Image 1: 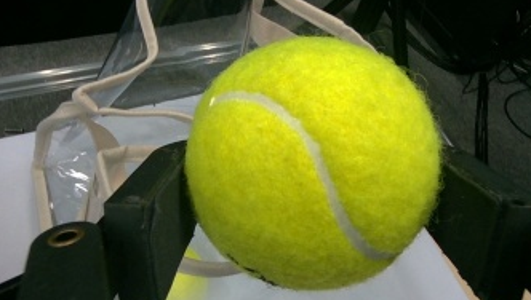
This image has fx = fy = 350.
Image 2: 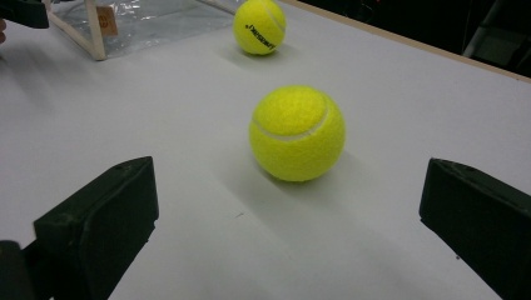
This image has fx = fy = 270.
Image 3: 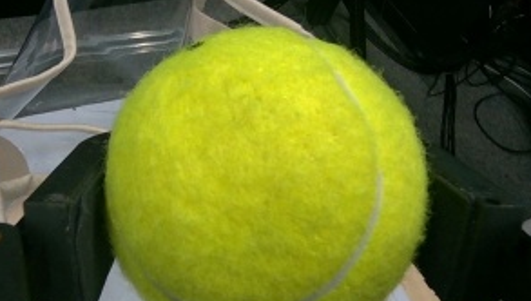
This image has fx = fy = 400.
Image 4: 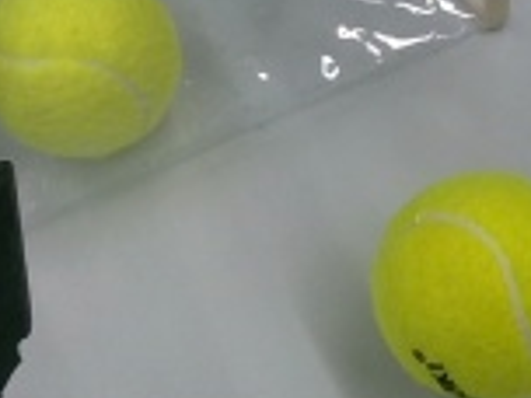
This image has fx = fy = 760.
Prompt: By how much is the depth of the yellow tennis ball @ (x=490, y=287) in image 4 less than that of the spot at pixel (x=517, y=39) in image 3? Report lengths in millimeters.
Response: 1468 millimetres

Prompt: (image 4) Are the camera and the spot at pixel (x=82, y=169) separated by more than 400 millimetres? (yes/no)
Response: no

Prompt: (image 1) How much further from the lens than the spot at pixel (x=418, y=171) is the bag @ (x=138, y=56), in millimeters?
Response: 185 millimetres

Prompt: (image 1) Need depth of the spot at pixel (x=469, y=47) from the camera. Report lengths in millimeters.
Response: 1419 millimetres

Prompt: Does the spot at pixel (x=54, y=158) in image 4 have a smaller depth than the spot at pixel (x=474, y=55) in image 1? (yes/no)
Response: yes

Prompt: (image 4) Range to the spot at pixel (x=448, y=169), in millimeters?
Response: 271 millimetres

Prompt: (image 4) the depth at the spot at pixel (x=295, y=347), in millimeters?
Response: 250 millimetres

